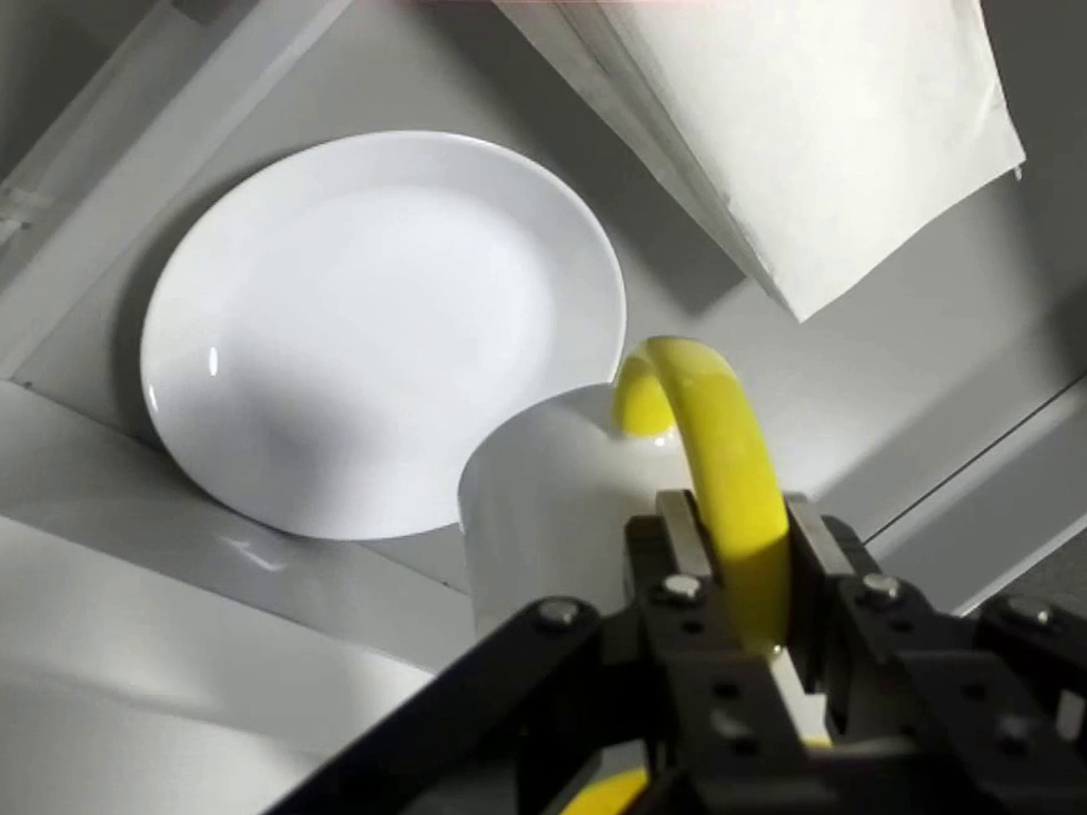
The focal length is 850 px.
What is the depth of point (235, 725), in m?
0.217
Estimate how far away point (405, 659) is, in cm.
36.3
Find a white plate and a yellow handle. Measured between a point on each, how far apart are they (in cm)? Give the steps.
White plate: at (392, 302), depth ≈ 33.4 cm
Yellow handle: at (679, 388), depth ≈ 16.5 cm
Offset in the image plane ≈ 10.1 cm
Depth offset = 33.4 − 16.5 = 16.9 cm
Total distance = √(offset in the image plane² + depth offset²) = √(10.1² + 16.9²) = 19.7 cm
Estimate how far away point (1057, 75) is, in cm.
38.5
